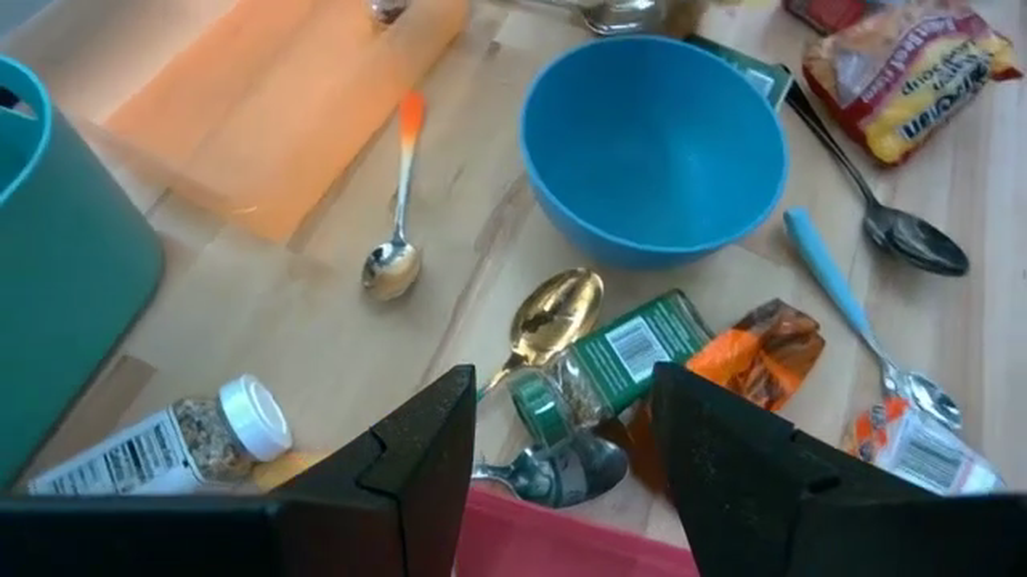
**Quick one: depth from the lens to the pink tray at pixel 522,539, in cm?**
approximately 26.6 centimeters

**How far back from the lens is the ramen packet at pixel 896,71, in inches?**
approximately 13.7 inches

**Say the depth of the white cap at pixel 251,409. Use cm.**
approximately 24.8 centimeters

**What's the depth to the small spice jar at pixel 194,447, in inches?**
approximately 9.4 inches

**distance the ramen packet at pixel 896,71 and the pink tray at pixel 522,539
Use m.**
approximately 0.384 meters

